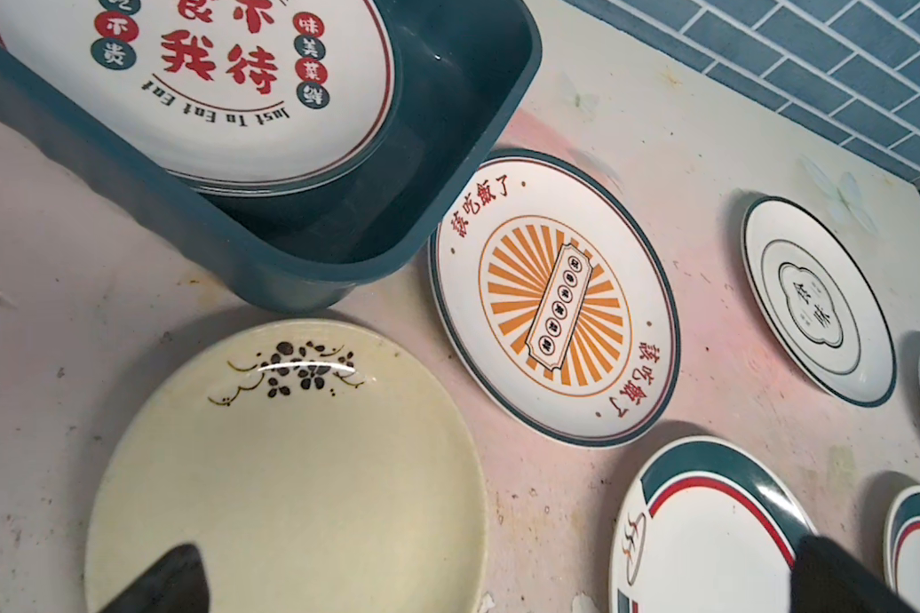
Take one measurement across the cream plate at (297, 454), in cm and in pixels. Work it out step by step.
Physical span ≈ 15.3 cm
Edge pixels: (92, 512), (484, 512)
Apparent span = 484 − 92 = 392 px
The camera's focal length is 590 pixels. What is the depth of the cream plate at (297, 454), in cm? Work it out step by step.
Depth = focal length × physical span / apparent span = 590 × 15.3 / 392 = 23.0 cm
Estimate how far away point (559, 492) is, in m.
0.32
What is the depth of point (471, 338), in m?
0.32
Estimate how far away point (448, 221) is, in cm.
34.7
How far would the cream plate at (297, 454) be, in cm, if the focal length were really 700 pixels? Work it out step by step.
Depth = focal length × physical span / apparent span = 700 × 15.3 / 392 = 27.3 cm
